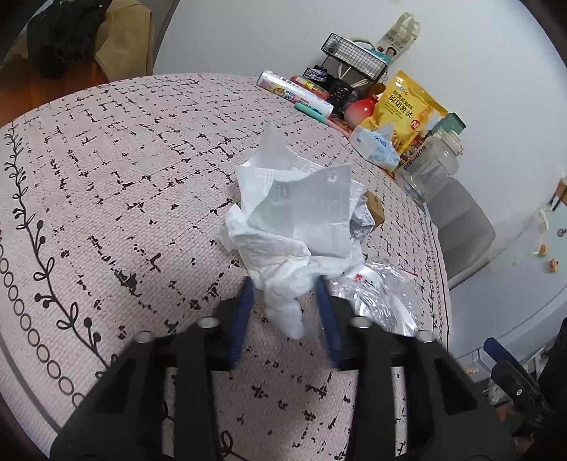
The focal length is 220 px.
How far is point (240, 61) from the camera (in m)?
0.917
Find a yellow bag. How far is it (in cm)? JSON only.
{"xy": [404, 104], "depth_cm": 53.3}
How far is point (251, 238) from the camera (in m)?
0.123
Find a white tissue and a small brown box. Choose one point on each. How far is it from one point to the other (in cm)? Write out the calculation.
White tissue: at (290, 232), depth ≈ 12.4 cm
Small brown box: at (372, 202), depth ≈ 25.5 cm
Gap across the image ≈ 11.3 cm
Depth gap = 25.5 − 12.4 = 13.1 cm
Total distance = √(gap across the image² + depth gap²) = √(11.3² + 13.1²) = 17.3 cm
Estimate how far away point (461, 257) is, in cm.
56.8
